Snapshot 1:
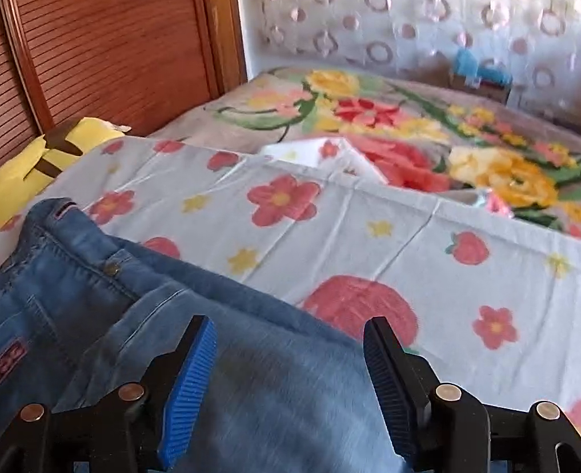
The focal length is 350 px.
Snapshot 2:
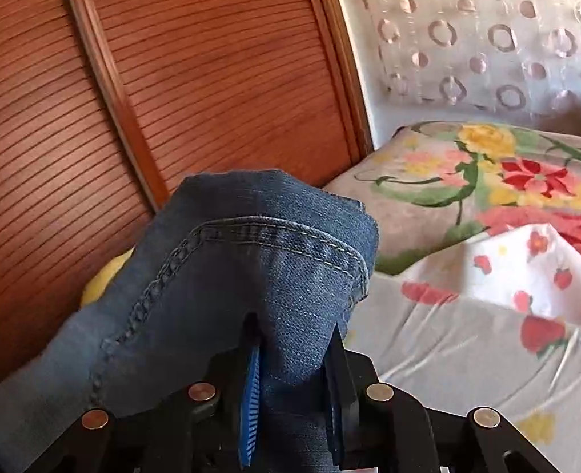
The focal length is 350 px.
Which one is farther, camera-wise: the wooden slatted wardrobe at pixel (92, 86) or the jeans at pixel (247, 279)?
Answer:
the wooden slatted wardrobe
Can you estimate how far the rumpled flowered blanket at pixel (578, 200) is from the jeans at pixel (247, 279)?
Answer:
approximately 97.3 cm
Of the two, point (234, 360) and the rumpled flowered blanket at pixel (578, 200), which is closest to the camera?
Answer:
point (234, 360)
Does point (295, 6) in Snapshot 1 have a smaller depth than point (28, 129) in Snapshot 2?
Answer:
no
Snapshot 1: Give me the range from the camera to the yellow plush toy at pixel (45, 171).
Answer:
approximately 62.6 cm
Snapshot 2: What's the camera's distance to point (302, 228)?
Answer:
approximately 12.1 cm
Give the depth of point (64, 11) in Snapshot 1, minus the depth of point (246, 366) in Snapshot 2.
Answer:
63.7 cm
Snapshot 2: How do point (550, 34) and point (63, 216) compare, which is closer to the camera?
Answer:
point (63, 216)
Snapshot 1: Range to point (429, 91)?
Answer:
approximately 123.8 cm
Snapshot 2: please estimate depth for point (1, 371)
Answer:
approximately 50.7 cm
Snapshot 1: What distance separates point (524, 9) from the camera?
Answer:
approximately 134.6 cm
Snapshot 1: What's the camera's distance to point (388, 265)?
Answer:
approximately 24.6 cm
